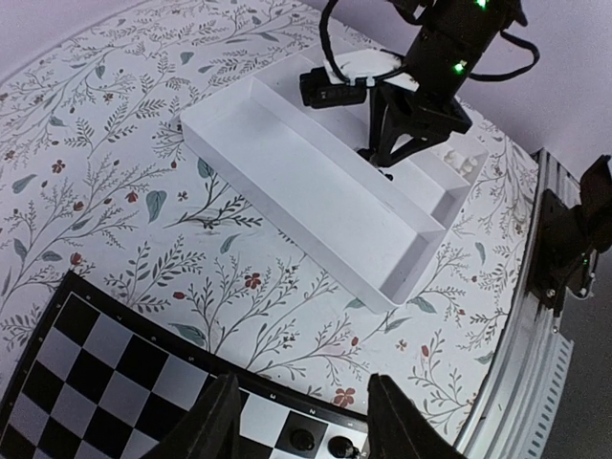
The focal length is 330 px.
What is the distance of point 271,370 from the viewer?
23.6 cm

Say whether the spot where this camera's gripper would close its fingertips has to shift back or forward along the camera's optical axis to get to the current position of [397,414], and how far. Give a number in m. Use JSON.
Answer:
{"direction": "back", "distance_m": 0.026}

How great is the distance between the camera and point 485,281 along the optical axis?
1.039 feet

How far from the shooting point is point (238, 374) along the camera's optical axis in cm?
21.5

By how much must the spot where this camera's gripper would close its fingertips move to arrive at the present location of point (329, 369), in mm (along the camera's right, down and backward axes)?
(21, 65, -152)

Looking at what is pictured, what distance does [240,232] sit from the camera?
0.282 m

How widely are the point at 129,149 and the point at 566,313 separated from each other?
560mm

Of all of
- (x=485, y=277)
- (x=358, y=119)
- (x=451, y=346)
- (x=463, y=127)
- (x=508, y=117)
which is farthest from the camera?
(x=508, y=117)

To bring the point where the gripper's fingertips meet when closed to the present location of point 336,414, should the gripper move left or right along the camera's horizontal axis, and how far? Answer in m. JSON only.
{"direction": "right", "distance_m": 0.024}

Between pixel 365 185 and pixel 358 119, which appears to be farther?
pixel 358 119

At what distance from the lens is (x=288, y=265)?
0.278 m

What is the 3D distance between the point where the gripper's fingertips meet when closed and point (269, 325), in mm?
163

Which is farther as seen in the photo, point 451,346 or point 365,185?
point 365,185

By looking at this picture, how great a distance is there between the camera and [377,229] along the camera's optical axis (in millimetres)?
312

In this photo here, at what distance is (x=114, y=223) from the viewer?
0.259m

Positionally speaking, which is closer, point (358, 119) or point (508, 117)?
point (358, 119)

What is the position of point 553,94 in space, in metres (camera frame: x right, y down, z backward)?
(0.417, -0.219, -0.404)

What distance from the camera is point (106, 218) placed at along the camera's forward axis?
25.9 centimetres

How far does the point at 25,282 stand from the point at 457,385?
15.99 inches

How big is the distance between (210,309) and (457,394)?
23.7 cm

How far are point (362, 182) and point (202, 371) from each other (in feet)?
0.761

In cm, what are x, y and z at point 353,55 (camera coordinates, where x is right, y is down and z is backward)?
(4.2, -14.2, -24.8)

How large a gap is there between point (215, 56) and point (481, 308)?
1.450 ft

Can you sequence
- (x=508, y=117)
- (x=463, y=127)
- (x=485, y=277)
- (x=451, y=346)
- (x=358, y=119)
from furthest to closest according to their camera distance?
(x=508, y=117) > (x=358, y=119) > (x=485, y=277) > (x=451, y=346) > (x=463, y=127)

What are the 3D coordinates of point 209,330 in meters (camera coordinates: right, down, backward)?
(-0.073, 0.083, -0.240)

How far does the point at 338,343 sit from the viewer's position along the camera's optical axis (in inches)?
10.11

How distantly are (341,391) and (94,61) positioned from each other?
0.487 metres
